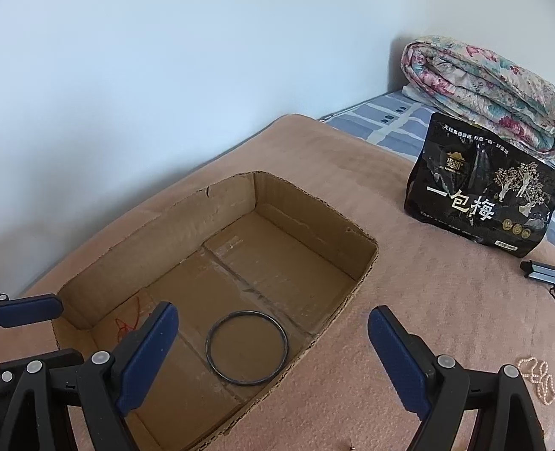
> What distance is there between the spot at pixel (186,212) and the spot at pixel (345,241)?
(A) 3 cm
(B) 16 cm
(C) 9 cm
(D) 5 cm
B
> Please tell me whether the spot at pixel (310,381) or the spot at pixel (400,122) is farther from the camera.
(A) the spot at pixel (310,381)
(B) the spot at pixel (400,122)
B
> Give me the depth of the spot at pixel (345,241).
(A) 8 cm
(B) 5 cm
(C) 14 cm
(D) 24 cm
D
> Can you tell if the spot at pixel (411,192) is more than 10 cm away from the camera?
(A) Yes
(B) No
A
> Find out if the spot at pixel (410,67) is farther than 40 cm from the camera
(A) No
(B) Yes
B
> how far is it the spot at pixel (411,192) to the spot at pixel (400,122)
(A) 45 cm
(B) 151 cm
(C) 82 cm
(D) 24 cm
A
